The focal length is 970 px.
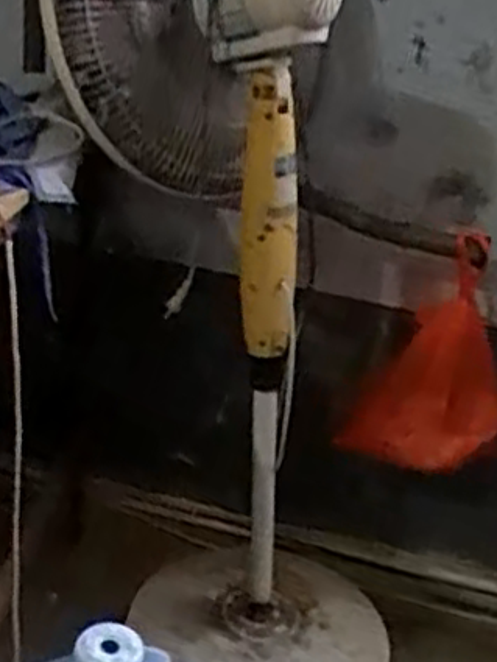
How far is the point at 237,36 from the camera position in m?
1.113

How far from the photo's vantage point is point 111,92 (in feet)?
3.622

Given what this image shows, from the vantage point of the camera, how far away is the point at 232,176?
3.999 feet

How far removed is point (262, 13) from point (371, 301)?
0.565 m

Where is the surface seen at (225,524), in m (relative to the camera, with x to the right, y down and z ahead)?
(-0.040, 0.335, 1.651)

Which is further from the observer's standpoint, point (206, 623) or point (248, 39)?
point (206, 623)

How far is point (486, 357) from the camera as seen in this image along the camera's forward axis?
4.761 feet

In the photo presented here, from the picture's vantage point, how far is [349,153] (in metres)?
1.367

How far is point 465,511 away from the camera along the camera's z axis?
158.8cm

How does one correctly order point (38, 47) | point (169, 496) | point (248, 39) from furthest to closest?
point (169, 496)
point (38, 47)
point (248, 39)

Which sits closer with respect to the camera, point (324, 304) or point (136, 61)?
point (136, 61)

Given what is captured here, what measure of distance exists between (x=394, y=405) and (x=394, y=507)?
0.229m

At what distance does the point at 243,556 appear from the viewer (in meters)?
1.656

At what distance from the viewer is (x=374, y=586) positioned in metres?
1.549

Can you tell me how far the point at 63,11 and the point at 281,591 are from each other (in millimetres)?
865

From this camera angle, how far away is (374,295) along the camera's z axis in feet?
4.961

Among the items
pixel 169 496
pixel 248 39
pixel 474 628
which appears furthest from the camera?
pixel 169 496

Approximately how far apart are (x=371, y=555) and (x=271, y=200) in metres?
0.709

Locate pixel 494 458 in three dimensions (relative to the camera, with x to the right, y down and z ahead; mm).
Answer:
(398, 208, 1560)

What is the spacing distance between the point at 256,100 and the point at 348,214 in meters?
0.323

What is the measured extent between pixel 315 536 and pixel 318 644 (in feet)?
0.954

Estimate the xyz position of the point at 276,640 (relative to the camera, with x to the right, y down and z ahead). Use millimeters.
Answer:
(41, 446, 1359)

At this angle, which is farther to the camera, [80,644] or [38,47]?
[38,47]
